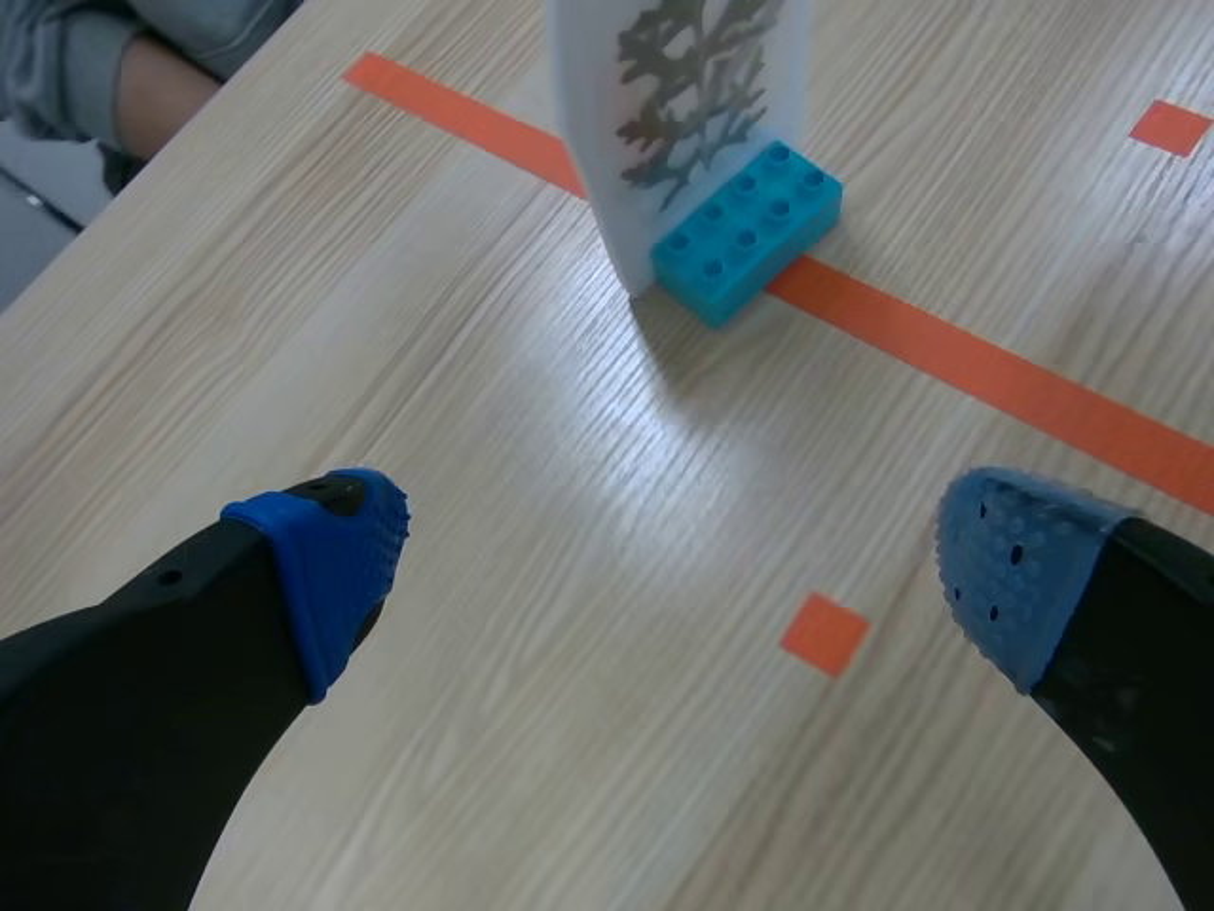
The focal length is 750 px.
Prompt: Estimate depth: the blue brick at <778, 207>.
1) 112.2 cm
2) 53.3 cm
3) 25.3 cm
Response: 3

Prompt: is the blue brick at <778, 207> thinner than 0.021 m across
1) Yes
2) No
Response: 2

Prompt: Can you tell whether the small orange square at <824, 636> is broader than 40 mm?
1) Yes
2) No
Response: 2

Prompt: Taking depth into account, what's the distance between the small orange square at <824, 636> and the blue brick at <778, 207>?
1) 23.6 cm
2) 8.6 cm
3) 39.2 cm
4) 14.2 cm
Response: 4

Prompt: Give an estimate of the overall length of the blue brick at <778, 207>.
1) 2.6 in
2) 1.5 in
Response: 1

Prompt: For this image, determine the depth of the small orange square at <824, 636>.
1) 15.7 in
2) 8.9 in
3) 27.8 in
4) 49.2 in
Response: 2

